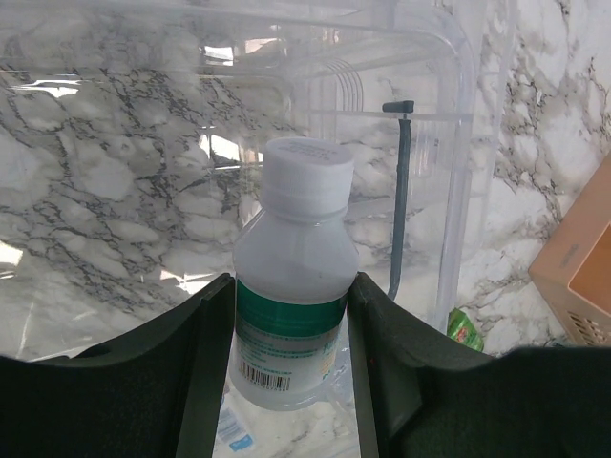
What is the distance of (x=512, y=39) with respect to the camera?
0.988ft

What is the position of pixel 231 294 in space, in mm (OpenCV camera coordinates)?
(-27, 21, 131)

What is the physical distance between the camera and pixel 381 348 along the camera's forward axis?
82 millimetres

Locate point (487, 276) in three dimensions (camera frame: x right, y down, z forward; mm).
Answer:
(180, 43, 375)

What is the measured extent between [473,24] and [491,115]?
0.075 metres

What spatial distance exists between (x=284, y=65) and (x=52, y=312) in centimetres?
18.6

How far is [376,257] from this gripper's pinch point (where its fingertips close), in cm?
15.7

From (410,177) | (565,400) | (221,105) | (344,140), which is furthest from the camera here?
(410,177)

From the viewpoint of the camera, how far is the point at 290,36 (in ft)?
0.703

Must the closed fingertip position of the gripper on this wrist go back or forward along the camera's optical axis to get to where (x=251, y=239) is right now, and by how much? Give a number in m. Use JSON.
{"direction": "back", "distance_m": 0.025}

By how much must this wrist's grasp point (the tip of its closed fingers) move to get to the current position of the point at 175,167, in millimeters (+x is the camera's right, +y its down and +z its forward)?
(-66, -55, 55)

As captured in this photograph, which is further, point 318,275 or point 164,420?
point 318,275

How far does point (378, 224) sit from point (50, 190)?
20.8 cm

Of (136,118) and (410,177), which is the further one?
(410,177)

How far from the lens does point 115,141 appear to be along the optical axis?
7.35 inches

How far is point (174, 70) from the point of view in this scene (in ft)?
0.626

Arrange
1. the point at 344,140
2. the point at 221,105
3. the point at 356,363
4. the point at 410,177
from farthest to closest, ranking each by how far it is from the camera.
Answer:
the point at 410,177, the point at 344,140, the point at 221,105, the point at 356,363

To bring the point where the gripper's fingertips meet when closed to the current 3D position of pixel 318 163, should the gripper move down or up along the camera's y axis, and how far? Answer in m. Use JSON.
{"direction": "up", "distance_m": 0.039}

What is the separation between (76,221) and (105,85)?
69mm

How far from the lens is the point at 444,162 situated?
30.1 centimetres

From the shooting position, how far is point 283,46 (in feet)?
0.702

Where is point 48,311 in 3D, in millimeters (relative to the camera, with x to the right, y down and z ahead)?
(-136, 41, 193)

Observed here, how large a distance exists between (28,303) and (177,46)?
15.1 centimetres

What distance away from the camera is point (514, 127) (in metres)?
0.332

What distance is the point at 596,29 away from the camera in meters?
0.350

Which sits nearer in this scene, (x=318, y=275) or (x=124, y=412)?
(x=124, y=412)

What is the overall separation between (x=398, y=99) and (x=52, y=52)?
0.203m
